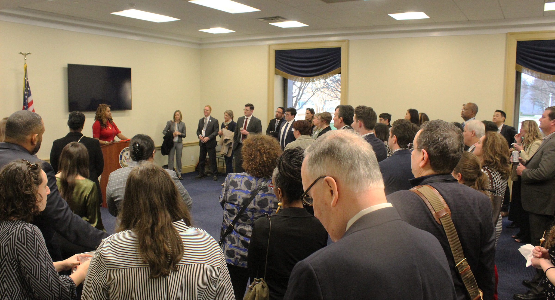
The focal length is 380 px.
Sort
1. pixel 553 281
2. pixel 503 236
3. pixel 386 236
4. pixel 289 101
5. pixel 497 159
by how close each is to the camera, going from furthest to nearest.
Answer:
pixel 289 101 → pixel 503 236 → pixel 497 159 → pixel 553 281 → pixel 386 236

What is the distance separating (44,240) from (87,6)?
17.5ft

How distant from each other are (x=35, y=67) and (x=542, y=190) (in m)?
7.40

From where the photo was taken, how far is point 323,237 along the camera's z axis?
177cm

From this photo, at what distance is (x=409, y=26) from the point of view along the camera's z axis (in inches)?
278

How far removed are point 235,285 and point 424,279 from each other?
168 cm

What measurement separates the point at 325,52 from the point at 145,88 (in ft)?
13.0

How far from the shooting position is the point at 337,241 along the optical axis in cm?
85

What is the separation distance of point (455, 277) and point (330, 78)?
7.33m

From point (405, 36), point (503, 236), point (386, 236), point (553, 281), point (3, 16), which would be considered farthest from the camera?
point (405, 36)

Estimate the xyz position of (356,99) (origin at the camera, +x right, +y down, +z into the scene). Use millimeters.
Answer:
(1619, -1031, 7824)

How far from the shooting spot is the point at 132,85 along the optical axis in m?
8.02

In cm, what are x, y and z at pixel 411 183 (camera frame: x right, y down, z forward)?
(61, 15, 174)

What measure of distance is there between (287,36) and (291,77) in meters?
0.87

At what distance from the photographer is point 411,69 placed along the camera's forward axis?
7.34 meters

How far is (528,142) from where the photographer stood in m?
4.98

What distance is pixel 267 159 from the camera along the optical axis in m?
2.29

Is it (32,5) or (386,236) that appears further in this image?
(32,5)

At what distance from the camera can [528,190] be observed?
13.1 feet

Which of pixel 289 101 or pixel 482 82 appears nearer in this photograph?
pixel 482 82

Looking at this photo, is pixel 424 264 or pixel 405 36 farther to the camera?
pixel 405 36

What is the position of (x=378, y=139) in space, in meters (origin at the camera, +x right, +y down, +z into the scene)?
(1.13, -0.12, 4.27)

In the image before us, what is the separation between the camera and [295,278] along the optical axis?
0.81 m
